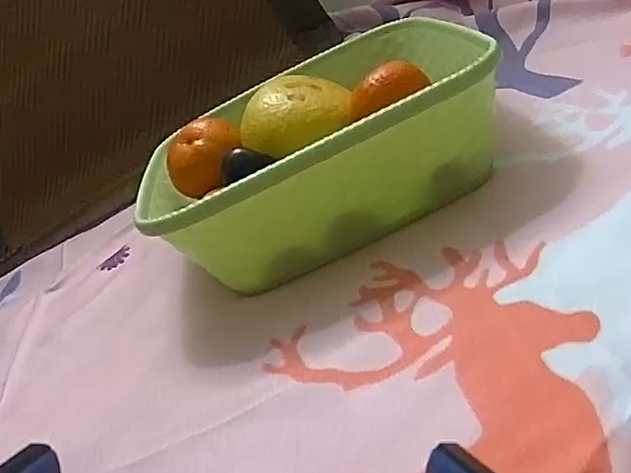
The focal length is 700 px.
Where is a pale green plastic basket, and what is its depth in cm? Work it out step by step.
Location: (341, 193)
Edge pixels: (167, 238), (494, 71)
Span in pixels = sqrt((494 - 167)^2 + (238 - 71)^2) = 367 px
Actual span: about 14.2 cm
Depth = focal length * actual span / span in pixels = 700 * 14.2 / 367 = 27.1 cm
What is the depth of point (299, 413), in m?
0.220
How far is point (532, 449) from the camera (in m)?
0.162
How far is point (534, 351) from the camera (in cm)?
18.7
